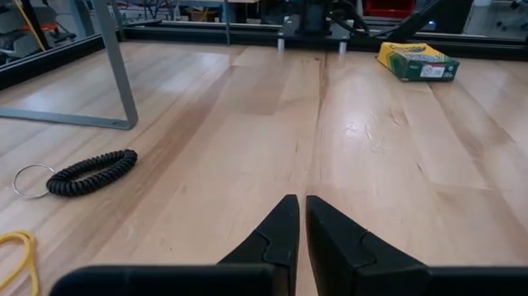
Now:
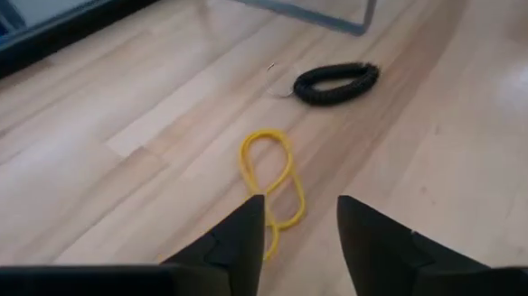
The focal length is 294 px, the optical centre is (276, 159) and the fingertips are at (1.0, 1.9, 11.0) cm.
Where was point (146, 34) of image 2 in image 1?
out of view
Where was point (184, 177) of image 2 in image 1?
out of view
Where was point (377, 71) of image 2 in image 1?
[135, 155]
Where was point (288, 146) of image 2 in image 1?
[31, 243]
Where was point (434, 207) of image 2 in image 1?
[171, 251]
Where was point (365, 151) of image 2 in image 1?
[116, 223]
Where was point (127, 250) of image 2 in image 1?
out of view
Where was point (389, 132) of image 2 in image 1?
[141, 201]
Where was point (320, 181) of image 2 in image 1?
[63, 264]
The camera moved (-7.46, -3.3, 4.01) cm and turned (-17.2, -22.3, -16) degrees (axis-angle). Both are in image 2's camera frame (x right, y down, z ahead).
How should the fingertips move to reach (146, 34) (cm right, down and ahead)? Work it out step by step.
In image 1: out of view, so can't triangulate
Depth: about 26.8 cm
Right of the camera = (x - centre x) * depth / focal length = (146 - 276) * 26.8 / 294 = -11.9 cm
Down from the camera = (y - centre y) * depth / focal length = (34 - 159) * 26.8 / 294 = -11.4 cm
Offset = (right, down, depth) - fingertips = (-11.9, -11.4, 26.8) - (1.0, 1.9, 11.0) = (-12.9, -13.3, 15.8) cm
Is that point where the fingertips would close? no
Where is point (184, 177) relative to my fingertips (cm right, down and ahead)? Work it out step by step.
In image 1: out of view, so can't triangulate
Depth: about 16.5 cm
Right of the camera = (x - centre x) * depth / focal length = (184 - 276) * 16.5 / 294 = -5.2 cm
Down from the camera = (y - centre y) * depth / focal length = (177 - 159) * 16.5 / 294 = 1.0 cm
Offset = (right, down, depth) - fingertips = (-5.2, 1.0, 16.5) - (1.0, 1.9, 11.0) = (-6.2, -0.9, 5.5) cm
Is that point where the fingertips would close? no
